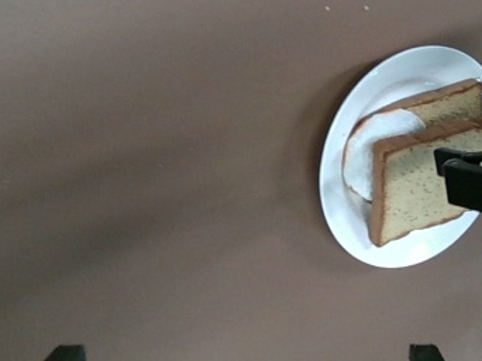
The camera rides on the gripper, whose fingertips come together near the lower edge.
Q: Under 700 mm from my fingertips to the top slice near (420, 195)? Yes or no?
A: Yes.
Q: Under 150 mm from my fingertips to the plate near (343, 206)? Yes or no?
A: No.
